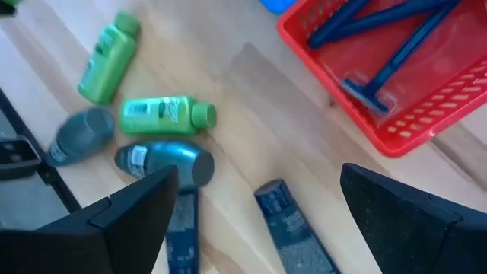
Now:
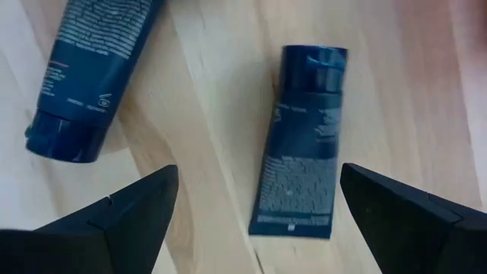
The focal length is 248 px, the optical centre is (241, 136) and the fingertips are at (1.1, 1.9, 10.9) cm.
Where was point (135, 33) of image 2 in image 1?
[192, 213]
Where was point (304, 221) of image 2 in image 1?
out of view
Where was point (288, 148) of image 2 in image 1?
[282, 242]
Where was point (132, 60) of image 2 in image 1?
[196, 226]
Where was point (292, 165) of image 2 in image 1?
[289, 249]
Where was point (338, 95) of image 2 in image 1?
[288, 207]
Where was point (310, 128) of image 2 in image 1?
[284, 230]
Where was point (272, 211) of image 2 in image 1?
out of view
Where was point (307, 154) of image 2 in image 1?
[293, 242]
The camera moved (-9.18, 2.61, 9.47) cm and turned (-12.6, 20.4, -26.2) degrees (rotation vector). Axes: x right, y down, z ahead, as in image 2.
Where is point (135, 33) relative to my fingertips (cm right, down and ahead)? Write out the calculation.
Match in image 1: (192, 213)
Lens distortion: small
Without the rotation = (192, 213) rotated by (12.6, -20.4, 26.2) degrees = (73, 111)
Parallax in y = 111 - 33 = 78 px
Pixels from centre = 111 - 136 = -25 px
Depth = (focal length × move down - pixels from centre × move ahead) / parallax = (248 × 2.61 - (-25) × 9.47) / 78 = (647.28 - (-236.75)) / 78 = 884.03 / 78 = 11.3 cm
Right of the camera = (x - centre x) × depth / focal length = (135 - 241) × 11.3 / 248 = -4.8 cm
Down from the camera = (y - centre y) × depth / focal length = (33 - 136) × 11.3 / 248 = -4.7 cm
From the fingertips = (right, down, depth) - fingertips = (-4.8, -4.7, 11.3) - (1.1, 1.9, 10.9) = (-5.9, -6.6, 0.4) cm
Would the fingertips close on that exact spot? no
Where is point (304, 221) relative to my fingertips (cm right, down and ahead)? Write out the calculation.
Match in image 1: out of view, so can't triangulate
Depth ≈ 13.2 cm
Right of the camera = (x - centre x) × depth / focal length = (304 - 241) × 13.2 / 248 = 3.4 cm
Down from the camera = (y - centre y) × depth / focal length = (221 - 136) × 13.2 / 248 = 4.5 cm
From the fingertips = (right, down, depth) - fingertips = (3.4, 4.5, 13.2) - (1.1, 1.9, 10.9) = (2.3, 2.6, 2.3) cm
Would the fingertips close on that exact spot? no
